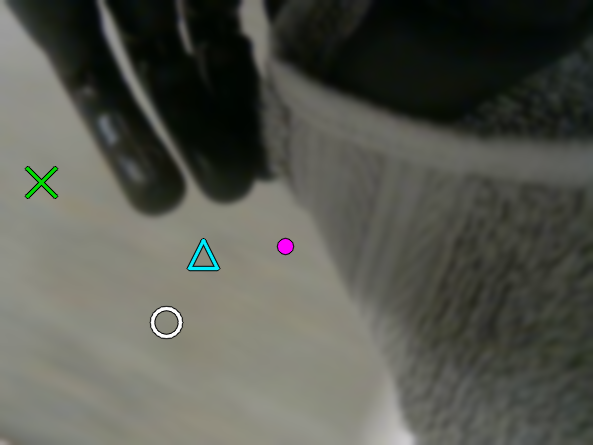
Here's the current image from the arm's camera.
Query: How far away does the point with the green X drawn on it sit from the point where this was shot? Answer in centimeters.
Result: 49.4 centimeters
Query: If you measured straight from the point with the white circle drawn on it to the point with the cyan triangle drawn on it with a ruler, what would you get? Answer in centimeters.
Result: 9.0 centimeters
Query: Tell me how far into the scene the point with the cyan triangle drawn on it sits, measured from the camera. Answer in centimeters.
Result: 52.9 centimeters
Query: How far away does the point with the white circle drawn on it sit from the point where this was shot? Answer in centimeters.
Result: 52.1 centimeters
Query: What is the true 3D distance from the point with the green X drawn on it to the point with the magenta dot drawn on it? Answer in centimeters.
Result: 29.2 centimeters
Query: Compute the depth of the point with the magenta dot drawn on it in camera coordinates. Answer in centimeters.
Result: 54.7 centimeters
